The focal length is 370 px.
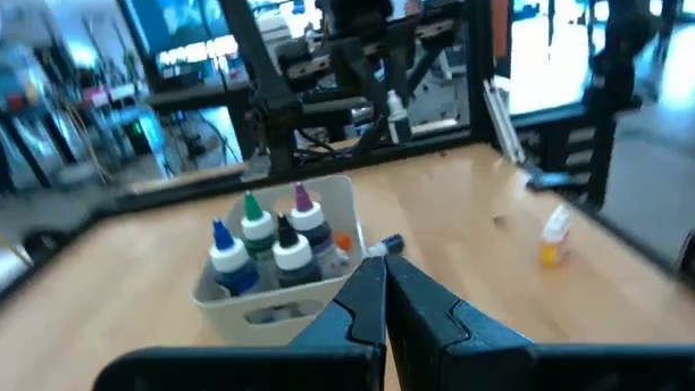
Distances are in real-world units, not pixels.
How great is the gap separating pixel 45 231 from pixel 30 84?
403.5 cm

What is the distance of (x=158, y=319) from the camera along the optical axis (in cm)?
38.7

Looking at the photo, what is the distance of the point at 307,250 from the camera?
0.917ft

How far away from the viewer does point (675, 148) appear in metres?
2.265

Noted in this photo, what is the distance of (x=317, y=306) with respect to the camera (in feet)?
0.924

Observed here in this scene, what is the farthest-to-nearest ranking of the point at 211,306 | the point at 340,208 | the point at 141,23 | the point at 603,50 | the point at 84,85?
1. the point at 84,85
2. the point at 141,23
3. the point at 603,50
4. the point at 340,208
5. the point at 211,306

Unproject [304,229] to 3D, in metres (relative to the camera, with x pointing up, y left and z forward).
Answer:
(-0.029, 0.037, 0.319)

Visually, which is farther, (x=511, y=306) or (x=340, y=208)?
(x=340, y=208)

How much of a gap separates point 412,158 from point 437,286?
59.0 centimetres

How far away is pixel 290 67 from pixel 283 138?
0.308 m

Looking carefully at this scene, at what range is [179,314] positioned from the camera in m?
0.388

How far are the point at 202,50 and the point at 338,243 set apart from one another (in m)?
1.057

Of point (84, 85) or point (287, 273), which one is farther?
point (84, 85)

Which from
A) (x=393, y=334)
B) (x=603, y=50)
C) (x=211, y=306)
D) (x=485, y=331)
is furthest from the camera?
(x=603, y=50)

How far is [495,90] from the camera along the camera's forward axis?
607 mm

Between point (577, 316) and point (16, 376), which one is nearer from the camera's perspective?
point (577, 316)

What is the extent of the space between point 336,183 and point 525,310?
0.752 feet

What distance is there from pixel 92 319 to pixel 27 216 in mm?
3844

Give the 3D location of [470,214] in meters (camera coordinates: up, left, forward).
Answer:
(-0.023, -0.152, 0.455)

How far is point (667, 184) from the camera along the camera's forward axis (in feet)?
6.330

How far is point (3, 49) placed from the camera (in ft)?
11.113

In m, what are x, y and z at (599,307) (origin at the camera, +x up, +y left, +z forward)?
(-0.090, -0.202, 0.293)

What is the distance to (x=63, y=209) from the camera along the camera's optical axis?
3264 mm
